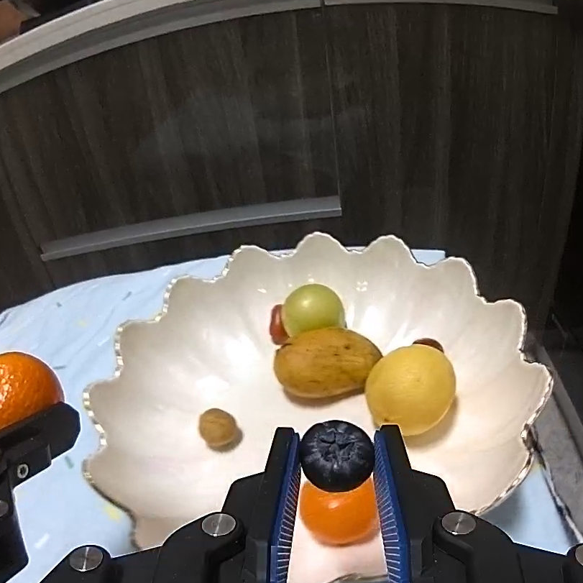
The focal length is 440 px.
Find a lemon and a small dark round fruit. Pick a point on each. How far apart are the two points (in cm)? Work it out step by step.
Lemon: pixel (410, 391), depth: about 25.4 cm
Small dark round fruit: pixel (338, 456), depth: about 11.4 cm
Offset across the image: about 4.3 cm
Depth offset = 25.4 - 11.4 = 14.0 cm
Straight-line distance = sqrt(offset across the image^2 + depth offset^2) = sqrt(4.3^2 + 14.0^2) = 14.6 cm
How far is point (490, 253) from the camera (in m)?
0.79
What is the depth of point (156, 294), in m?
0.45
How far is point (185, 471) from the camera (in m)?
0.27
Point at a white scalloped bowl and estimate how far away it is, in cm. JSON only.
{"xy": [203, 355], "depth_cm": 34.2}
